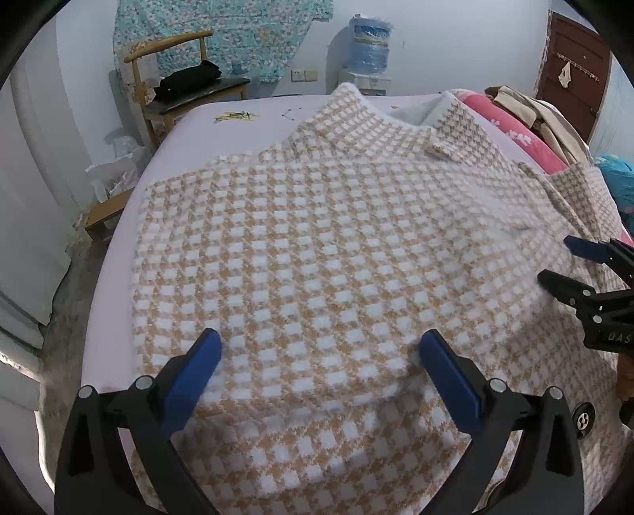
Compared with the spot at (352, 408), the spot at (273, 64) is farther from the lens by 99.2 centimetres.
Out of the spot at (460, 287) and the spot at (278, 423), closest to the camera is the spot at (278, 423).
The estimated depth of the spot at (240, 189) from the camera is 15.8 centimetres.
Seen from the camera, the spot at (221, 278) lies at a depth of 12.4 centimetres.
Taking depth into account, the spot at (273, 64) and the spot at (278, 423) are 164.6 centimetres apart.
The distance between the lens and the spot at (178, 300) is 11.3 centimetres.
